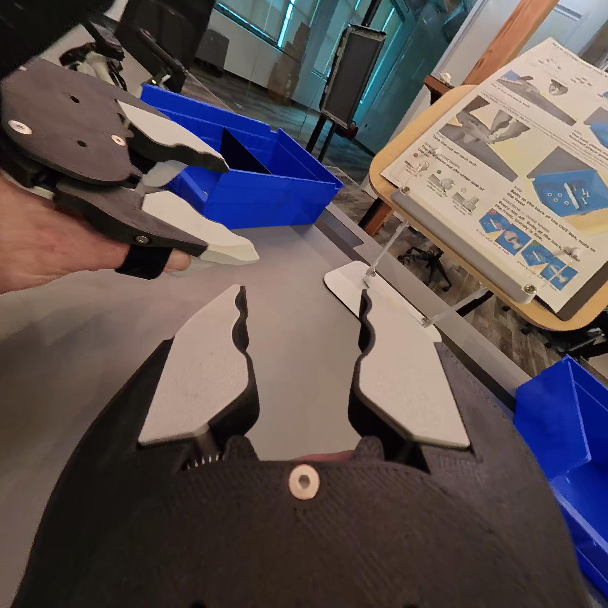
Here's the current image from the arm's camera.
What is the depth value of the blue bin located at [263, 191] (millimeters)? Approximately 376 millimeters
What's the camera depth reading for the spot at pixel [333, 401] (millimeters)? Approximately 285 millimeters
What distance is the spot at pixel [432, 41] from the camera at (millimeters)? Approximately 3945 millimeters
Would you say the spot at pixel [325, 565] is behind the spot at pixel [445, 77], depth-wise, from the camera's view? No
